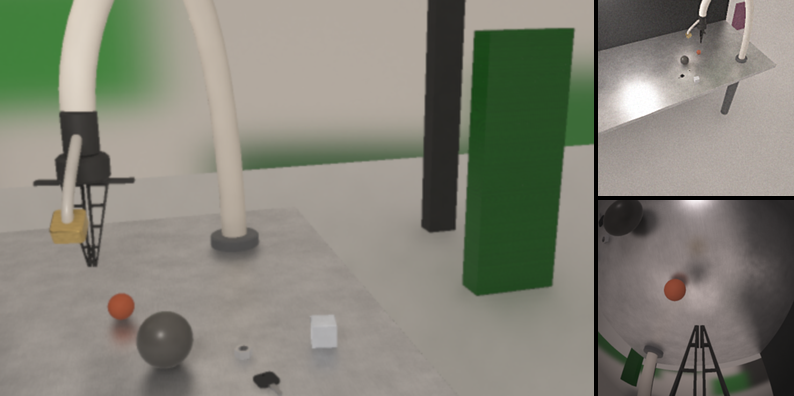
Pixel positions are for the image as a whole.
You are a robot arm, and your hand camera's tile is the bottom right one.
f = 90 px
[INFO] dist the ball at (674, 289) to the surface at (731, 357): 44.0 centimetres
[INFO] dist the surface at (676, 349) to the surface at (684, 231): 35.2 centimetres
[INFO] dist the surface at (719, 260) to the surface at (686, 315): 13.1 centimetres
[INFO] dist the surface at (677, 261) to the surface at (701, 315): 12.4 centimetres
